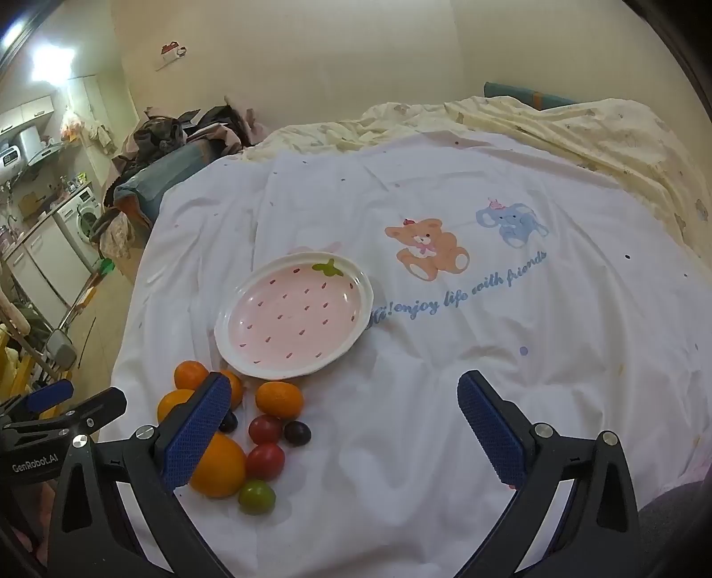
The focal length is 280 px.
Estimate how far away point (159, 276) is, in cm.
41.4
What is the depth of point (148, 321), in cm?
32.6
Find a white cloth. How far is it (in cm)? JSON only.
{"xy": [396, 500], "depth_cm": 16.1}
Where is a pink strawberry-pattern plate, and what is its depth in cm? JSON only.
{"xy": [300, 311], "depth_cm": 34.8}
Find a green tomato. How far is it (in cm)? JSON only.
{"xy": [256, 498], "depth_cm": 17.0}
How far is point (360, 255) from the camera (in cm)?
38.9
